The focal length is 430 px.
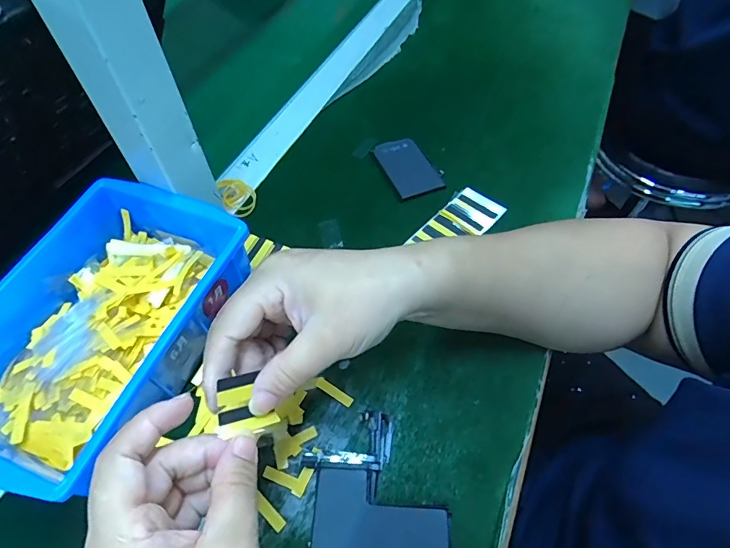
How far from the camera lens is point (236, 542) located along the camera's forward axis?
16.8cm

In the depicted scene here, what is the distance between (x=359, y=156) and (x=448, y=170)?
9.3 cm

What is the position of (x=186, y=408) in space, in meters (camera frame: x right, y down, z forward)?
(-0.085, 0.064, 0.205)

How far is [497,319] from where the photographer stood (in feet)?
0.897

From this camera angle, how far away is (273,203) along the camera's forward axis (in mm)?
415

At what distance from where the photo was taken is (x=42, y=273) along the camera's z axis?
32.7cm

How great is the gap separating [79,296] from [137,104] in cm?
15.8

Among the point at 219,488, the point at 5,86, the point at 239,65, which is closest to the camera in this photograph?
the point at 219,488

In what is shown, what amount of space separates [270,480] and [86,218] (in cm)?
24.5

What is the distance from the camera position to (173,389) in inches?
11.21

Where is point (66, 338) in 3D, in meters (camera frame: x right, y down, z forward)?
(-0.211, 0.046, 0.306)

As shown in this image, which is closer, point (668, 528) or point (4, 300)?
point (668, 528)

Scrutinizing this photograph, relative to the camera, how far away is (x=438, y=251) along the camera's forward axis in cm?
24.4

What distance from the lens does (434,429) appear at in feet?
0.962

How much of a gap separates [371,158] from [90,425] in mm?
328

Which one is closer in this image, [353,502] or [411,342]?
[353,502]

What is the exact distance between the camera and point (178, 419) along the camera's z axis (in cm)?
20.1

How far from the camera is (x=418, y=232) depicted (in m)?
0.380

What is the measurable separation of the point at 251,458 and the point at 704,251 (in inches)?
11.70

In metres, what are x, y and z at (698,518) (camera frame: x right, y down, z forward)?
(0.157, 0.115, 0.203)

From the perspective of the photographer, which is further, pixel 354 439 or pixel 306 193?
pixel 306 193

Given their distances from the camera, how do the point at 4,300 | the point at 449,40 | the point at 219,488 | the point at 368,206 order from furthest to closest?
the point at 449,40, the point at 368,206, the point at 4,300, the point at 219,488

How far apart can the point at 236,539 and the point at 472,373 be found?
0.650 ft
